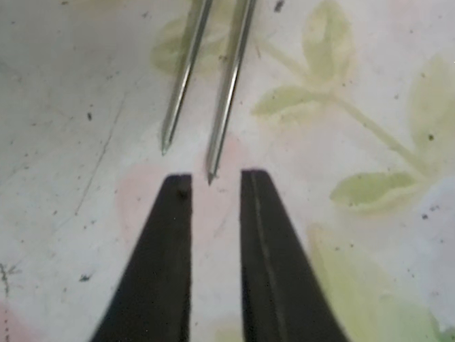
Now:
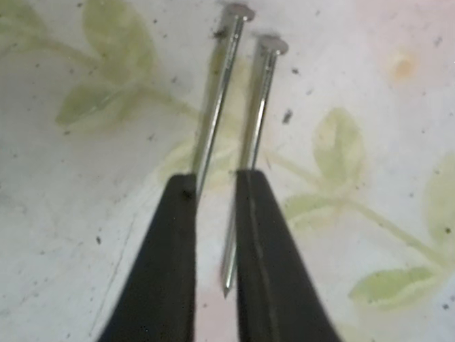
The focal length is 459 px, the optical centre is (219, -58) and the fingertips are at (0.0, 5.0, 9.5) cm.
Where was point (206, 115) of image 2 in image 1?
out of view
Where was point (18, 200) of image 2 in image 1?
[14, 68]
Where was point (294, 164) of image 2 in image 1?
[283, 54]
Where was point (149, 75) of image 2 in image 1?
out of view
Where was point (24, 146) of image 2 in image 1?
[22, 13]
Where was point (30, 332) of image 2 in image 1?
[18, 205]
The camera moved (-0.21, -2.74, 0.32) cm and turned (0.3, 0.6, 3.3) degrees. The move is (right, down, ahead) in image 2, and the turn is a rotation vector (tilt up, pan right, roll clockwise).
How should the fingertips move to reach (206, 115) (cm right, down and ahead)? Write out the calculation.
Match in image 1: out of view, so can't triangulate
Depth ≈ 11.8 cm
Right of the camera ≈ -0.3 cm
Down from the camera ≈ 4.2 cm
From the fingertips = (right, down, depth) − fingertips = (-0.3, 4.2, 11.8) − (0.0, 5.0, 9.5) = (-0.3, -0.8, 2.3) cm
Between the fingers? no
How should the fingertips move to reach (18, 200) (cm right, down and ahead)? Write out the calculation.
Match in image 1: (14, 68)
Lens distortion: small
Without the rotation = (14, 68) rotated by (-0.3, -0.6, -3.3) degrees = (16, 83)
Disparity in y = 83 − 200 = -117 px
Pixels from centre = 83 − (-58) = 141 px
Depth = (focal length × move down − pixels from centre × move ahead) ÷ disparity = (459 × (-2.74) − 141 × 0.32) ÷ (-117) = (-1257.66 − 45.12) ÷ (-117) = -1302.78 ÷ (-117) = 11.1 cm
Right of the camera ≈ -4.9 cm
Down from the camera ≈ 5.8 cm
From the fingertips = (right, down, depth) − fingertips = (-4.9, 5.8, 11.1) − (0.0, 5.0, 9.5) = (-4.9, 0.8, 1.6) cm
Between the fingers? maybe
